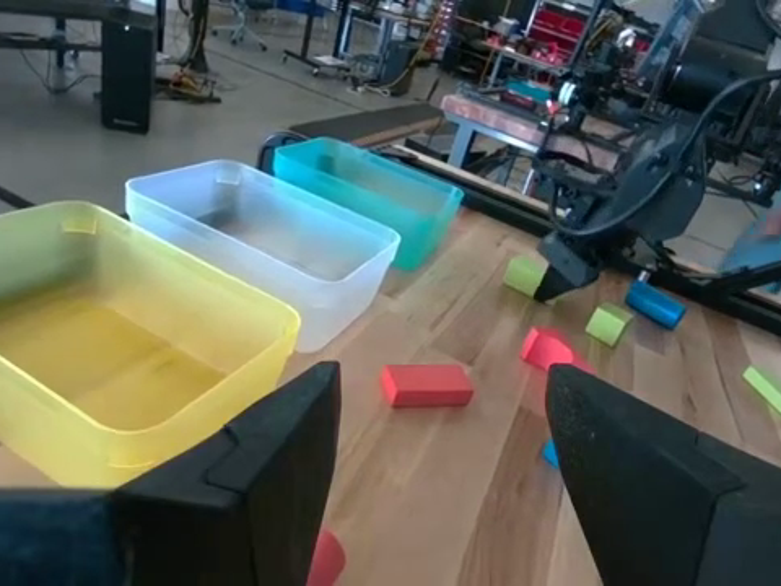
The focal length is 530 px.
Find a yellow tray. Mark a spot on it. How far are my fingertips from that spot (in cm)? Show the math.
Where the fingertips would meet: pixel (454, 390), depth ≈ 11.0 cm
Yellow tray: pixel (78, 334), depth ≈ 32.3 cm
Forward = object depth - fingertip depth = 32.3 - 11.0 = 21.3 cm
Right of the fingertips ≈ -21.2 cm
Down from the fingertips ≈ 0.3 cm
Total distance = √(forward² + right² + down²) = √(21.3² + (-21.2)² + 0.3²) = 30.1 cm
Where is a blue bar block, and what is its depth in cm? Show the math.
Position in the image: (656, 306)
Edges: (630, 290), (680, 320)
Span in the image = √((680 - 630)² + (320 - 290)²) = 58 px
True span ≈ 6.2 cm
Depth = focal length × true span / span in the image = 530 × 6.2 / 58 = 56.7 cm
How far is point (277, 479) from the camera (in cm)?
6.8
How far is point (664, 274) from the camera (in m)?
0.697
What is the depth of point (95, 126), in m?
2.907
